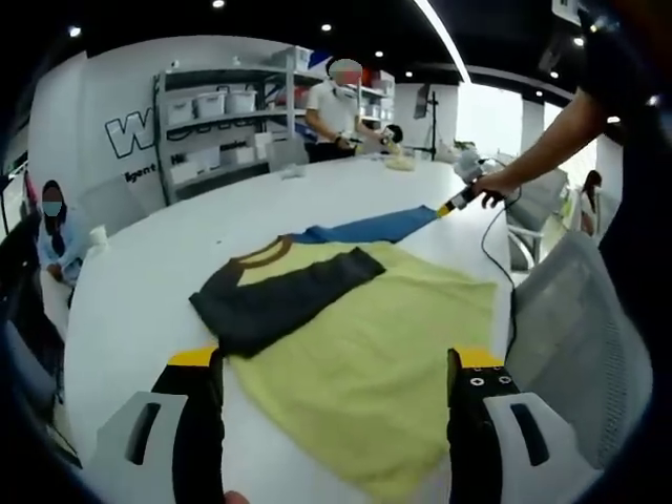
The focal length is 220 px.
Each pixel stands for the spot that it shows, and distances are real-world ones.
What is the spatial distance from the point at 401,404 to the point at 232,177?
285.4 centimetres

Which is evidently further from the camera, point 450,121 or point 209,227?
point 450,121

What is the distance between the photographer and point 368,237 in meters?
0.48

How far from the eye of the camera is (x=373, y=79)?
392.6 cm

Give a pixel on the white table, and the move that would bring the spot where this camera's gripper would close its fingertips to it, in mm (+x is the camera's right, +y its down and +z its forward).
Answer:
(158,273), offset (-390, -3, 236)

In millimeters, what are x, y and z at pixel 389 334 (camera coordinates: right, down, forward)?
(61, 103, 259)

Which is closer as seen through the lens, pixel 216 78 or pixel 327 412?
pixel 327 412

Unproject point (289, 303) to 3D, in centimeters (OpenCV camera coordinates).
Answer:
(-7.1, 7.3, 29.8)

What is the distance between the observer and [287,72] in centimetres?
195.0

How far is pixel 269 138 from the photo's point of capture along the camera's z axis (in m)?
2.25

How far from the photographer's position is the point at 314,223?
0.55 m

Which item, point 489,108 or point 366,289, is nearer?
point 366,289

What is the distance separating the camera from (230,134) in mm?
2304

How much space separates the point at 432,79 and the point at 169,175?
592.6cm

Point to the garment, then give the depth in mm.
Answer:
(368, 357), 232 mm

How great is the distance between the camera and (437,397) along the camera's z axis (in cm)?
17.9

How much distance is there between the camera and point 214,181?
224.1 cm

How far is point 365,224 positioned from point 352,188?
0.35 meters

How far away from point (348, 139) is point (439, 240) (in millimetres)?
1237
